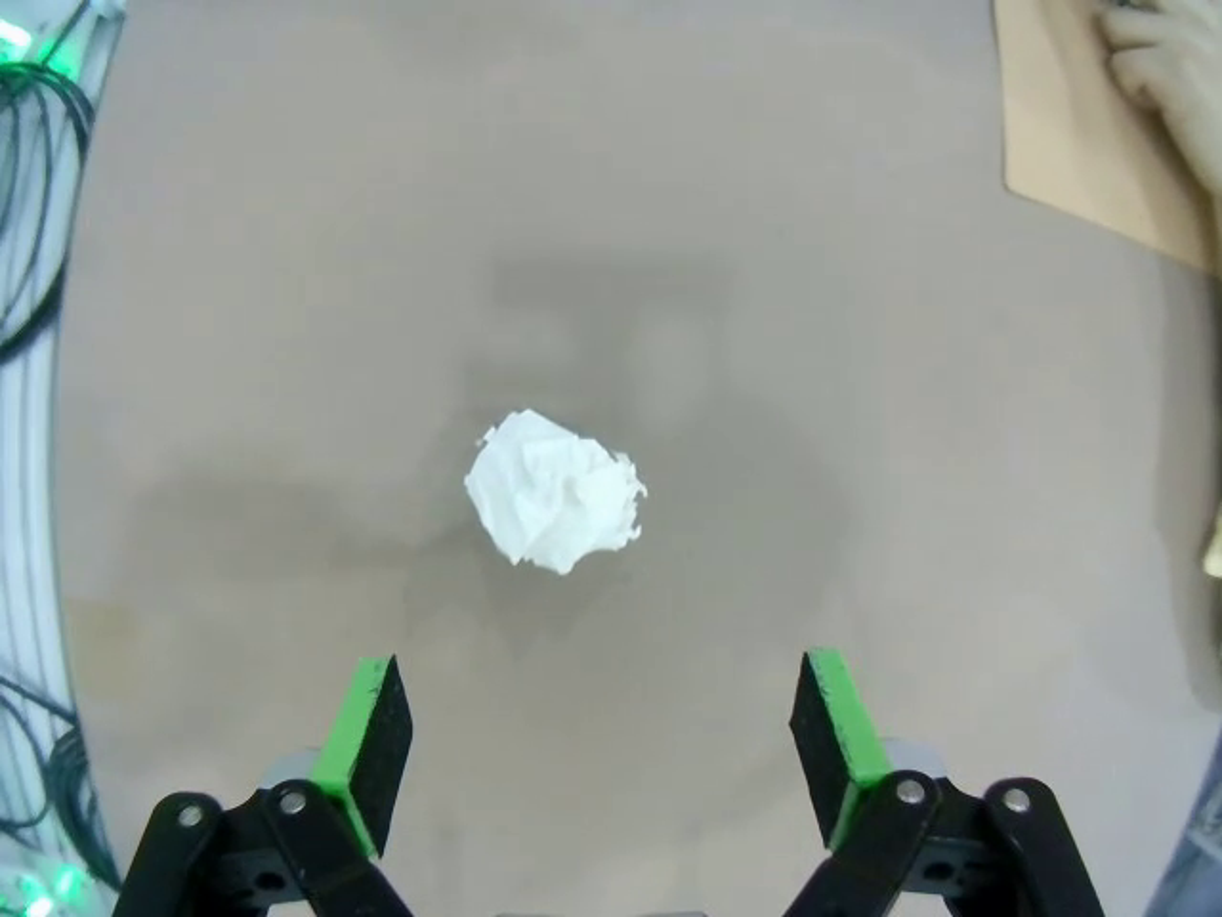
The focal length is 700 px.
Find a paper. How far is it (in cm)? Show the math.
Location: (554, 497)
Edges: (474, 463), (634, 540)
Span in the image = √((634 − 474)² + (540 − 463)²) = 178 px
Physical span ≈ 5.5 cm
Distance from the camera = focal length × physical span ÷ span in the image = 700 × 5.5 ÷ 178 = 21.6 cm
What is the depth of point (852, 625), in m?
0.24
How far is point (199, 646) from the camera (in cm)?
22.8
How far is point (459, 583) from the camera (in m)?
0.23
